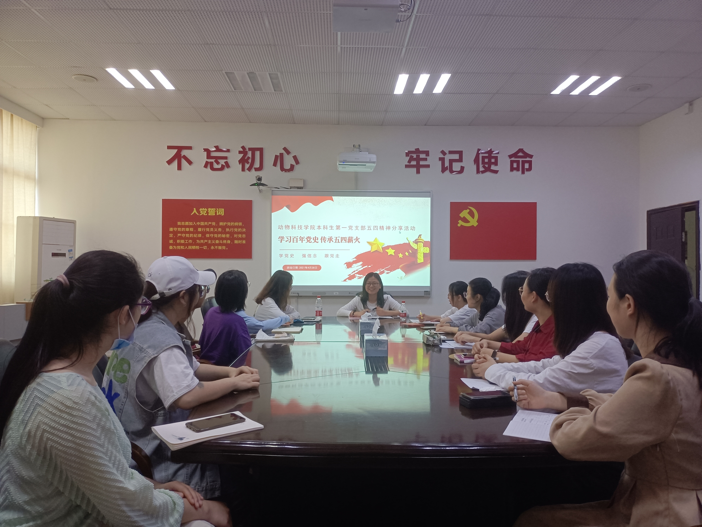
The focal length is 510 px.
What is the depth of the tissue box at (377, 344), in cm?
290.8
